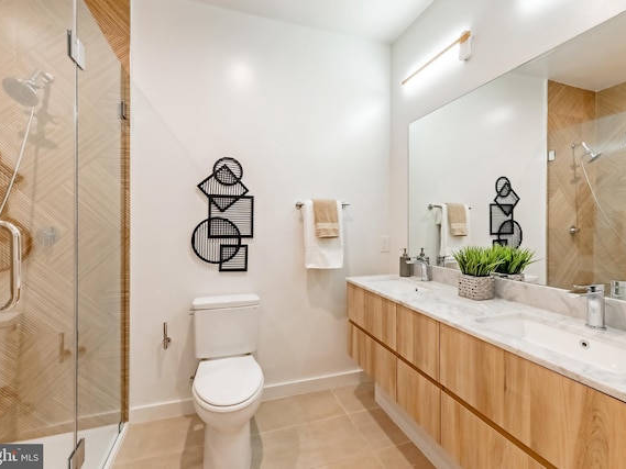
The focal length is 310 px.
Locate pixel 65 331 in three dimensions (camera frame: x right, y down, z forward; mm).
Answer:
(-1172, 459, 1494)

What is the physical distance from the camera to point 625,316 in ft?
3.54

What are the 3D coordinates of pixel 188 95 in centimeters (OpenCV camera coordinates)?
(-82, -92, 206)

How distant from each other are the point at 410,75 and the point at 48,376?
2.76 metres

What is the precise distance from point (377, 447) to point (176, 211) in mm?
1872

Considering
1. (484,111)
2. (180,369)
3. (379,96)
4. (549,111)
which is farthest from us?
(379,96)

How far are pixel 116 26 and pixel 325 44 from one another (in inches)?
54.1

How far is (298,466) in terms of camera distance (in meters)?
1.60

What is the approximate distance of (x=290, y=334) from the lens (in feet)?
7.53

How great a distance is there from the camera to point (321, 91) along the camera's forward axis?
233cm

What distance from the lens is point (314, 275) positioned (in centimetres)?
233

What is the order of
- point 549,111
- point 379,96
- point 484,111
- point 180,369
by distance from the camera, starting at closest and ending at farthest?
point 549,111, point 484,111, point 180,369, point 379,96

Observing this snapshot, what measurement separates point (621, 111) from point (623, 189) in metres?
0.29

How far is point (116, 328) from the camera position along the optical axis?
1.88 metres

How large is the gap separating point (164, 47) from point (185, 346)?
195cm

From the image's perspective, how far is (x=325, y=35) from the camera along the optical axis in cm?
233

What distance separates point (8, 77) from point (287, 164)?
4.76 ft

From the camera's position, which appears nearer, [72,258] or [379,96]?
[72,258]

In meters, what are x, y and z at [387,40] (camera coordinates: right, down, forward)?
(0.60, -1.55, 2.45)

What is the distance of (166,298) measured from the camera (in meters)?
2.04

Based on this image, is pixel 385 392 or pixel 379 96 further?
pixel 379 96

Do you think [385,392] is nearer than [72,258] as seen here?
No

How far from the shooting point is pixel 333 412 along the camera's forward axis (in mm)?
2068
